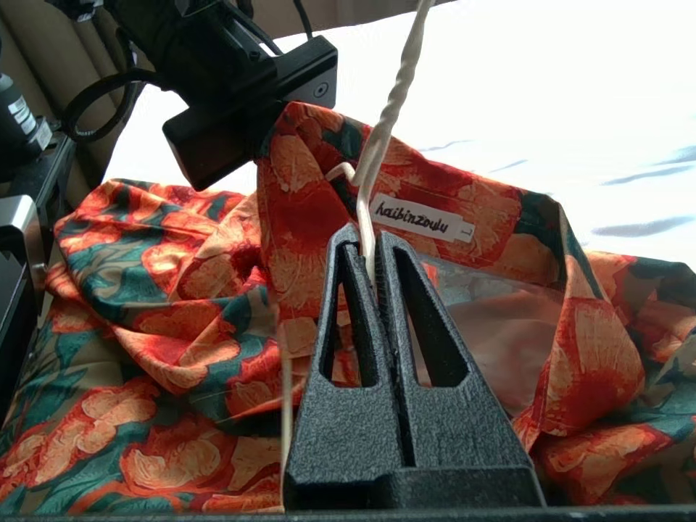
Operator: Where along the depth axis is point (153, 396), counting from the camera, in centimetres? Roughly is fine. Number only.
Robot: 30
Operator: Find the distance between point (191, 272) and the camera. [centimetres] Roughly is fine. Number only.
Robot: 34
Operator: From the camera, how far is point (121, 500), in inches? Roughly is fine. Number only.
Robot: 9
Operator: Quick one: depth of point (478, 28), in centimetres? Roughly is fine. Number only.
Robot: 71
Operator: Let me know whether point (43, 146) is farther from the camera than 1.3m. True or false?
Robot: False
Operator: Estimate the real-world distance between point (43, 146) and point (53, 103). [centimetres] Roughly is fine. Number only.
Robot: 107
